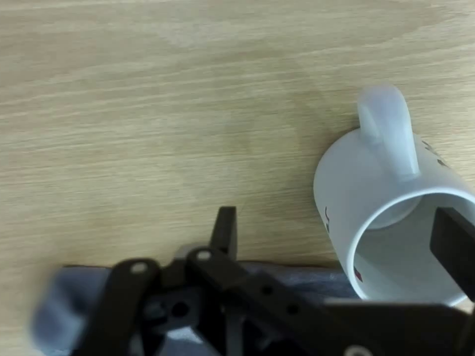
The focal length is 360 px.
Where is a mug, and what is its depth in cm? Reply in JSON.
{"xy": [356, 173], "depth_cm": 22.6}
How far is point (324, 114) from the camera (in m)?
0.276
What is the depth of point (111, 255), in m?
0.324
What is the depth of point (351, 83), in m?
0.266
